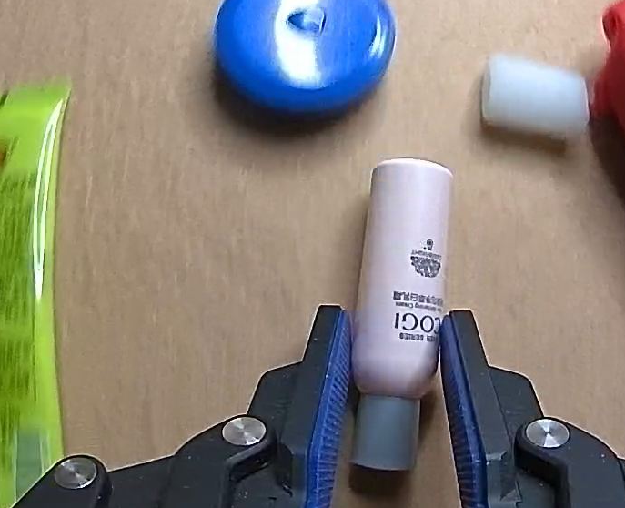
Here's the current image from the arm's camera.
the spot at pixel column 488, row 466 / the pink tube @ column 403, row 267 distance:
2 inches.
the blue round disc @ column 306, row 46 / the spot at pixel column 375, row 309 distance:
3 inches.
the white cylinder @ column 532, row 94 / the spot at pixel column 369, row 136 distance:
2 inches.
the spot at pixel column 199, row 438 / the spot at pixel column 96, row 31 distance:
5 inches.
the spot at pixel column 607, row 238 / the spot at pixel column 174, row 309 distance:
5 inches.
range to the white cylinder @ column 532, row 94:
6 inches.
